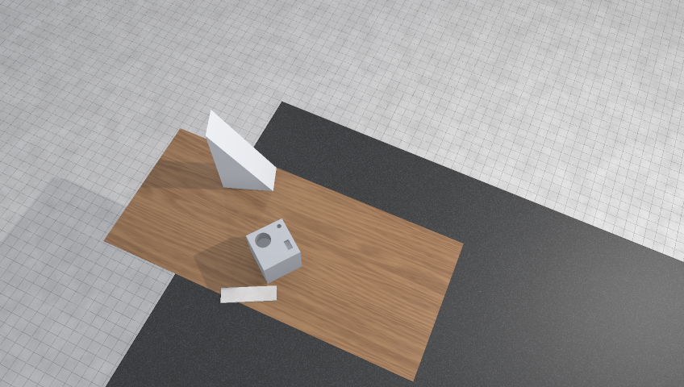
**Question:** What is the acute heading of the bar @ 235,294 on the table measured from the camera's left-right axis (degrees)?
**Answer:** 3

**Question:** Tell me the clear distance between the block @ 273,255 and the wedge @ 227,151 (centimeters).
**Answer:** 9.7

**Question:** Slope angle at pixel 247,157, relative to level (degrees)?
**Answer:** 63

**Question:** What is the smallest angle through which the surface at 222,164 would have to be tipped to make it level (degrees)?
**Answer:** 90

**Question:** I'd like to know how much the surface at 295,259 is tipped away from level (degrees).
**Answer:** 89

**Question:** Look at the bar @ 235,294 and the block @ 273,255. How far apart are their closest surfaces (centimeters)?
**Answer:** 0.5

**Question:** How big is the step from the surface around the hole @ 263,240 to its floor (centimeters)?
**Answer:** 2.6

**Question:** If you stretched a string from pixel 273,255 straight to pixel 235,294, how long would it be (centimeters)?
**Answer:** 11.6

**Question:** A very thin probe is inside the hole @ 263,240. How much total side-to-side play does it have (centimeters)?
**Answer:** 2.9

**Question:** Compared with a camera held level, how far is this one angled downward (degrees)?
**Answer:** 64

